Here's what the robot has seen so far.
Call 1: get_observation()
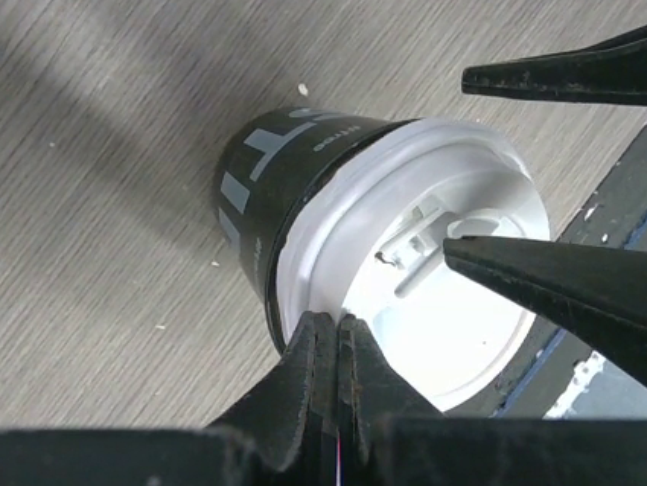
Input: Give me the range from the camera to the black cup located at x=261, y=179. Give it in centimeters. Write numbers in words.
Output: nineteen centimetres
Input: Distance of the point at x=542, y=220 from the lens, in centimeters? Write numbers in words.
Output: seventeen centimetres
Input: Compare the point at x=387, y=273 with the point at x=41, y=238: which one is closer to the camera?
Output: the point at x=387, y=273
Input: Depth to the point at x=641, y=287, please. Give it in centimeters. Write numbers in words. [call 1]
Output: thirteen centimetres
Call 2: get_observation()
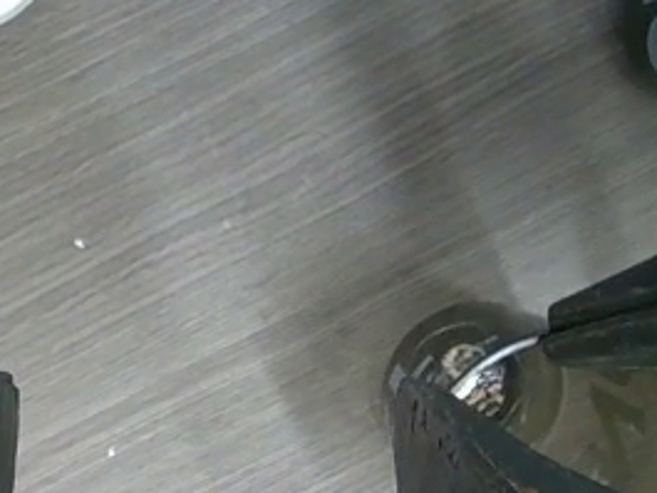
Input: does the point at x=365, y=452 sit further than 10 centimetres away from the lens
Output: yes
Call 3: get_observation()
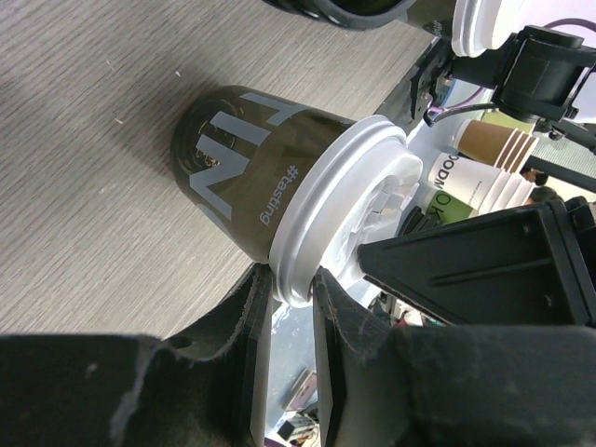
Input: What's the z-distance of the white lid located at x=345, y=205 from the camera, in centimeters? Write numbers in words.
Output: twelve centimetres
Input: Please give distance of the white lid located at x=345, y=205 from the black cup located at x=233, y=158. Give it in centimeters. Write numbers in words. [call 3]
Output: five centimetres
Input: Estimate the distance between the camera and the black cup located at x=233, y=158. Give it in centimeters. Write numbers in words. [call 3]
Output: fifteen centimetres
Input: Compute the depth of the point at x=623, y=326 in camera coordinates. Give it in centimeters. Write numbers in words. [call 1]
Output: twelve centimetres
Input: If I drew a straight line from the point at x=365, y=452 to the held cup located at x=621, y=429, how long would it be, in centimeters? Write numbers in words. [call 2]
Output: nine centimetres
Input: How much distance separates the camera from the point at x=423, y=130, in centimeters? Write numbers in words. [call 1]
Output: fifteen centimetres
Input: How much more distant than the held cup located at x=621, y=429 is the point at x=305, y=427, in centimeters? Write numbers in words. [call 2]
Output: five centimetres
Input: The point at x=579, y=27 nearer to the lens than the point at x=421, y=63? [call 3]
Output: no
